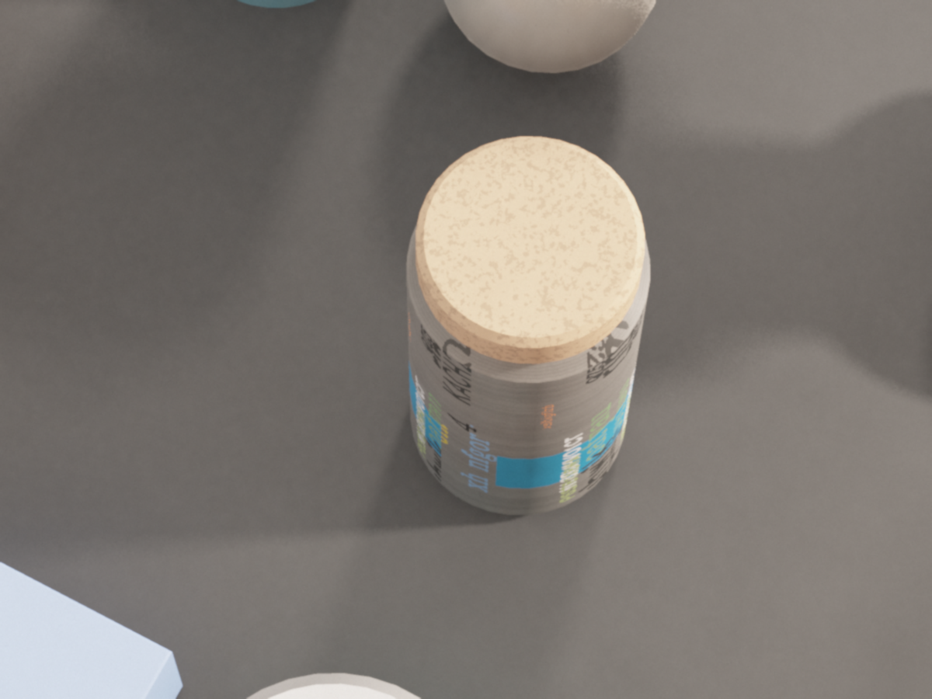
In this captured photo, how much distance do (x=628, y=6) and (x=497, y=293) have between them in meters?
0.158

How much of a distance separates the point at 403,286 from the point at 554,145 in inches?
5.55

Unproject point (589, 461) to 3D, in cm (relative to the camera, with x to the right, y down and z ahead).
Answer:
(3.4, 3.1, 84.5)

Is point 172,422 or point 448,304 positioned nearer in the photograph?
point 448,304

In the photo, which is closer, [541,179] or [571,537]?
[541,179]

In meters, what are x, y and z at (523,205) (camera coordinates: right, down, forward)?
(0.014, -0.036, 0.763)

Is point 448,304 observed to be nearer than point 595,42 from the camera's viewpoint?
Yes

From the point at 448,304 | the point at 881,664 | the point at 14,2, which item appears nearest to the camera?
the point at 448,304

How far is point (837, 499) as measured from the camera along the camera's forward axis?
2.878ft

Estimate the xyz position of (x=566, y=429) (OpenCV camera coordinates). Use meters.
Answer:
(0.026, 0.021, 0.807)

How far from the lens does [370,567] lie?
86.9 cm

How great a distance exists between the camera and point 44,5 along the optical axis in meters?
0.931

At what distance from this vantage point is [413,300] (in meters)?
0.774

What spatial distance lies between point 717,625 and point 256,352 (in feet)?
0.508

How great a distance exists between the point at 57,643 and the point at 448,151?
19.6 centimetres

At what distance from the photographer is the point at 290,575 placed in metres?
0.868

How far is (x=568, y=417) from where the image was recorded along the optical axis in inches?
31.40

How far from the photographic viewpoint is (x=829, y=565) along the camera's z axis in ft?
2.855

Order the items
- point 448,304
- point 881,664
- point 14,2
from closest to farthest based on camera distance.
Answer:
point 448,304 < point 881,664 < point 14,2

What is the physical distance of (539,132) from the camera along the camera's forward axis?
0.918 metres

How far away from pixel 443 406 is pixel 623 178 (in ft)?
0.438

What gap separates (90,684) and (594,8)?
0.238 m

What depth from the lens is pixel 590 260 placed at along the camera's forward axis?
75.8 centimetres
